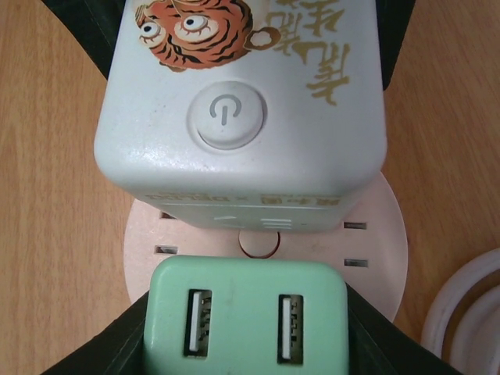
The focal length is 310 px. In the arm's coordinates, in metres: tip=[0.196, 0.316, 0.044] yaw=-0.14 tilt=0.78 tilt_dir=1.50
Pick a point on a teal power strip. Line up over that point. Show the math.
Teal power strip: pixel (224, 316)
Going straight down, the gripper lands at: (249, 294)
Error right in the image ≈ -0.002 m
Error up in the image ≈ -0.004 m
Image right, in the arm's axes = (cos(yaw), sin(yaw)) = (cos(-0.14), sin(-0.14)) = (0.990, -0.140)
Image up, in the arm's axes = (-sin(yaw), cos(yaw)) = (0.140, 0.990)
Move = error right * image right + error up * image up = -0.002 * (0.990, -0.140) + (-0.004) * (0.140, 0.990) = (-0.003, -0.004) m
Goal = tip + move = (0.196, 0.316) + (-0.003, -0.004) = (0.193, 0.312) m
Length of the move = sqrt((-0.003)^2 + (-0.004)^2) = 0.005 m
Lined up before the move (within 0.02 m)? 0.005 < 0.02, so yes
